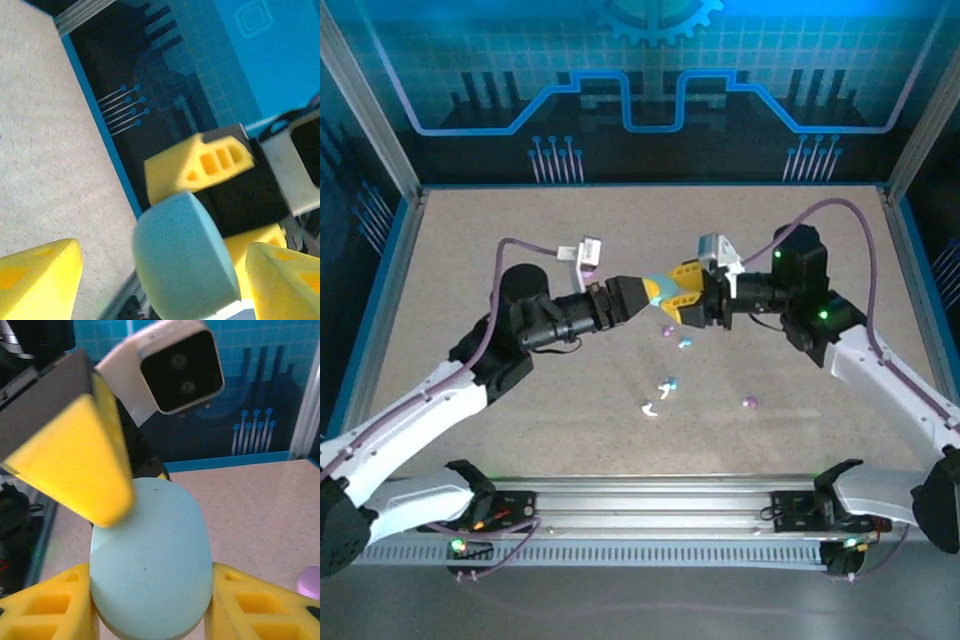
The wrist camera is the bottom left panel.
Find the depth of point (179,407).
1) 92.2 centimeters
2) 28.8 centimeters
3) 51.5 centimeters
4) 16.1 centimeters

4)

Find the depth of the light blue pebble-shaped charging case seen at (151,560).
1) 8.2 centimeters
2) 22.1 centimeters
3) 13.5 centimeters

1)

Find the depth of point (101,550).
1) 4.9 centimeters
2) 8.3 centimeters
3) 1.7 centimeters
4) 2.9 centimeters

2)

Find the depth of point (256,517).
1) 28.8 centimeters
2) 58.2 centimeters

2)

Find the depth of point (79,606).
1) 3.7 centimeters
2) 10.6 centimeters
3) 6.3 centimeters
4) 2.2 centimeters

3)

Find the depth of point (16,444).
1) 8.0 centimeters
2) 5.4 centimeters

1)

